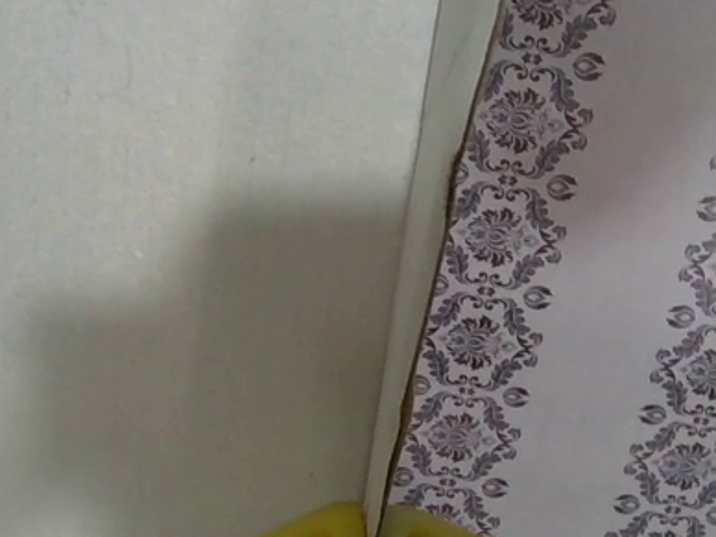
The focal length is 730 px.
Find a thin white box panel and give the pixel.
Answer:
(102, 95)

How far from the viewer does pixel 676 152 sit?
36.1 centimetres

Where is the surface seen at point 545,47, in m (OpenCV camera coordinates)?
(0.089, -0.106, 0.346)

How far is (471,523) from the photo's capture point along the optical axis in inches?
16.85

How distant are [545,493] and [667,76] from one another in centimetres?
23.9

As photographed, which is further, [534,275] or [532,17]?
[534,275]

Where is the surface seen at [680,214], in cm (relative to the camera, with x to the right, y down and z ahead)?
(16.5, -2.7, 37.1)

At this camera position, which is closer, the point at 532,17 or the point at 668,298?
the point at 532,17

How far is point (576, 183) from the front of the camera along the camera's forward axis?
36.6cm

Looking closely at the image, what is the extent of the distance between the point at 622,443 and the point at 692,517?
0.068 metres

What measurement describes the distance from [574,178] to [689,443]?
0.171 metres

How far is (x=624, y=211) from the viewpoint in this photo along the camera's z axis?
1.215 feet

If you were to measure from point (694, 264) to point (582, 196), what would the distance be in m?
0.072

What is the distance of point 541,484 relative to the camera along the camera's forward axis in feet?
1.375

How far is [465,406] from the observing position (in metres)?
0.405

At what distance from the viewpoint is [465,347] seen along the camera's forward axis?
1.293 ft

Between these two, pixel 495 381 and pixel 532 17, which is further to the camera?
pixel 495 381

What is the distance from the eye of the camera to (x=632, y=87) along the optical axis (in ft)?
1.154
